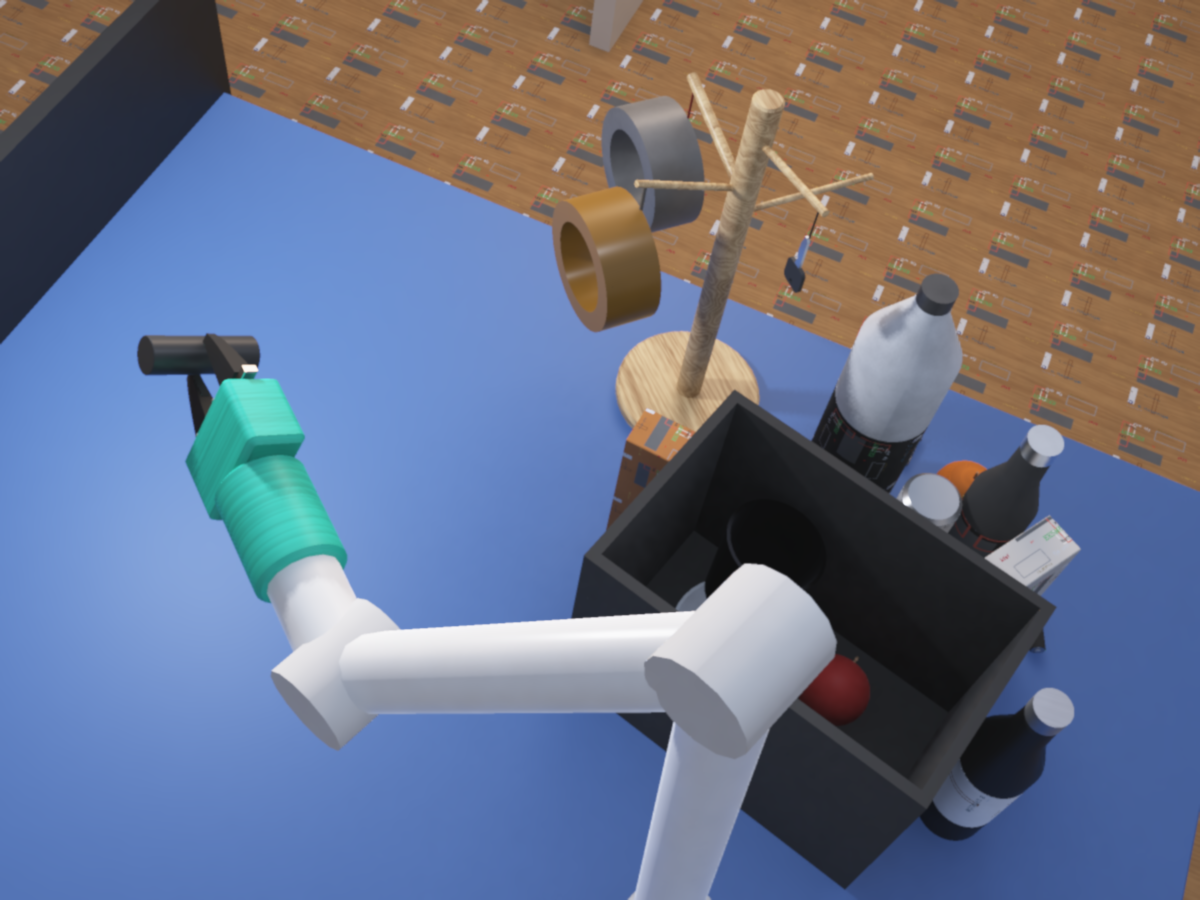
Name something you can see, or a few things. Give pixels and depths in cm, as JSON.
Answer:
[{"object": "cylinder", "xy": [188, 354], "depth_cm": 88.8}]

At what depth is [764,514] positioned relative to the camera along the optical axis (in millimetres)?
1129

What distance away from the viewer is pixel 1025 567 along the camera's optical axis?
109.7cm

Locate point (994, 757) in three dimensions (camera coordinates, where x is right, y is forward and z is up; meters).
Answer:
(0.298, 1.019, -0.232)

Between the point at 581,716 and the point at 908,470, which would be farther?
the point at 908,470

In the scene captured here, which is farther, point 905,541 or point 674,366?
point 674,366

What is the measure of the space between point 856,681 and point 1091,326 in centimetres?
156.9

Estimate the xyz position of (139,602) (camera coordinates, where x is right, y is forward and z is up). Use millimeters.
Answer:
(-403, 1182, -133)

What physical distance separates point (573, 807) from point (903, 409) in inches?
16.95

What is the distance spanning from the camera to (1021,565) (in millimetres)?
1098

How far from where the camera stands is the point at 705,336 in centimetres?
125.5

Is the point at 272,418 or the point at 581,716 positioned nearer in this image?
the point at 272,418

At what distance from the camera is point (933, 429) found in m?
1.37

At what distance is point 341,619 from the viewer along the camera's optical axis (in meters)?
0.78

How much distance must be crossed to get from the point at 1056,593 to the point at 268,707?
0.73m

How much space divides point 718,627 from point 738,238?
1.990 feet

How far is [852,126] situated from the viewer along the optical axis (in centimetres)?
270.2

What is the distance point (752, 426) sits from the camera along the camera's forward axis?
1.10 m
